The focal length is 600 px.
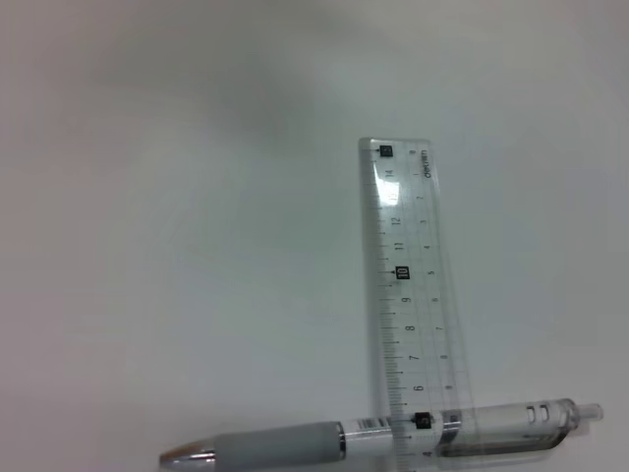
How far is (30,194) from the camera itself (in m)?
0.203

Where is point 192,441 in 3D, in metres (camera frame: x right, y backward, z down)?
(-0.037, -0.190, 0.064)

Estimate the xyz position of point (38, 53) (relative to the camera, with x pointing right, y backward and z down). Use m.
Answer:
(-0.097, -0.218, -0.067)

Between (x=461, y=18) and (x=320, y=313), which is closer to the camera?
(x=320, y=313)

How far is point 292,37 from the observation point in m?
0.242

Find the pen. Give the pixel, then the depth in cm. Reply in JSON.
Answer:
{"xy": [384, 443], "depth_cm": 19.3}

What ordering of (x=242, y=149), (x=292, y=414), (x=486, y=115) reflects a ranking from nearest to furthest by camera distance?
(x=292, y=414) < (x=242, y=149) < (x=486, y=115)

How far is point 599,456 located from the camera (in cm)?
21.6

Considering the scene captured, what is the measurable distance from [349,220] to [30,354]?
116mm

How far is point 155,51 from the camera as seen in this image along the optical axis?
0.227 meters

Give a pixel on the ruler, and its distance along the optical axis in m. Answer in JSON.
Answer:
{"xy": [413, 295], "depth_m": 0.218}

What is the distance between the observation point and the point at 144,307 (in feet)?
0.654

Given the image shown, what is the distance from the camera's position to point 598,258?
240 millimetres

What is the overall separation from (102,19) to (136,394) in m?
0.139

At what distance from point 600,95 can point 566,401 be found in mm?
136

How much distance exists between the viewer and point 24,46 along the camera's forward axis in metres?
0.217

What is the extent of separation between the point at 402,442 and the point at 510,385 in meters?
0.048

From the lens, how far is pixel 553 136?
0.253 metres

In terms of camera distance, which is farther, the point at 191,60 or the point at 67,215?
the point at 191,60
